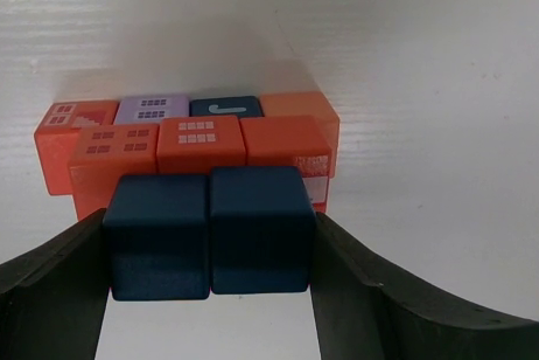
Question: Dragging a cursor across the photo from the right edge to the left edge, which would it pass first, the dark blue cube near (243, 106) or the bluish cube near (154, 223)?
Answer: the dark blue cube

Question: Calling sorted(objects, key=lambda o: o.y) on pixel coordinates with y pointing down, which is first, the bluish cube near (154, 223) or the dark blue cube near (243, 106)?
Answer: the dark blue cube

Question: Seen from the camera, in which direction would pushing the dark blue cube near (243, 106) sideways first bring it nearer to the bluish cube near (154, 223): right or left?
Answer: left

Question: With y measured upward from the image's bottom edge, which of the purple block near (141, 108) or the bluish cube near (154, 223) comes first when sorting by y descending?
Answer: the purple block

